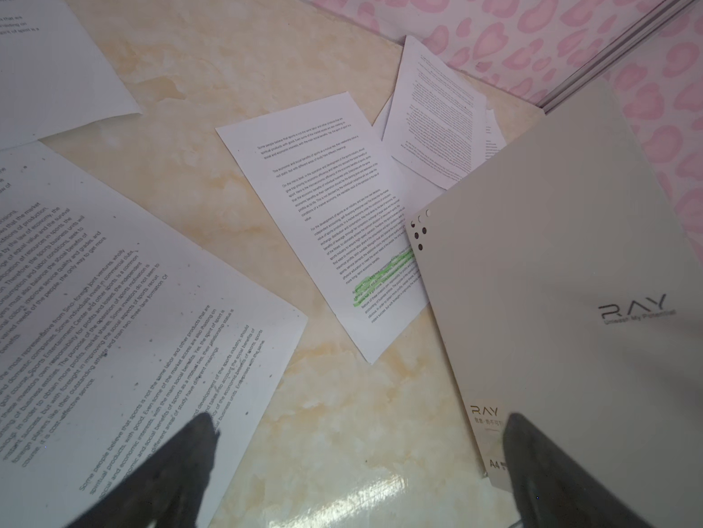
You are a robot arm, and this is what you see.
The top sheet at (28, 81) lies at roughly 261 mm from the camera.
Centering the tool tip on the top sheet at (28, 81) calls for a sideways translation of 281 mm to the left.
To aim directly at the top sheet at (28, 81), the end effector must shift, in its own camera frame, up.
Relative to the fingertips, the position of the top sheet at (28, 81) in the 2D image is higher.
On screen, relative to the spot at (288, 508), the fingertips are higher.
